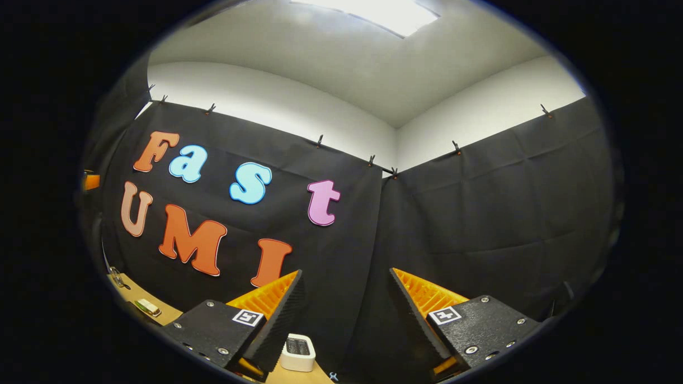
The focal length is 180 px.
Q1. How much distance separates the camera from the point at x=456, y=98? In cm, please. Number only.
A1. 169

Q2. How far away does the point at x=330, y=69 sit from the point where this was shot? In cm, please. Number only.
A2. 192

Q3. Straight-line distance, the point at x=330, y=69 to the point at x=364, y=129? In cm, please. Number only.
A3. 113

Q4. Which sits closer to the camera, the point at x=285, y=230 or the point at x=337, y=117, in this frame?
A4. point at x=285, y=230

